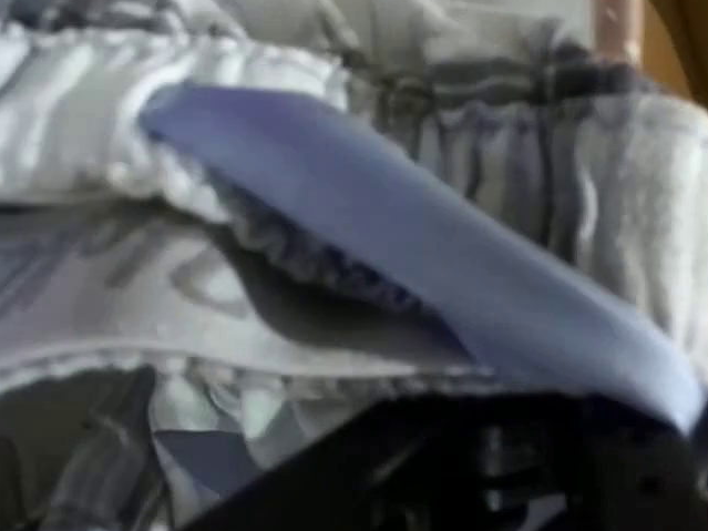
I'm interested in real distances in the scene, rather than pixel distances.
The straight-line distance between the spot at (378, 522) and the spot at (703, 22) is 46.0 inches.
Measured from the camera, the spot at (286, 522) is 3.6 inches away.
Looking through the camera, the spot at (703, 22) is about 42.8 inches away.
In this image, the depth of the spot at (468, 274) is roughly 4.2 inches.
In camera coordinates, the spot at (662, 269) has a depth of 4.3 inches.
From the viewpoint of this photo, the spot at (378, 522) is 3.9 inches away.
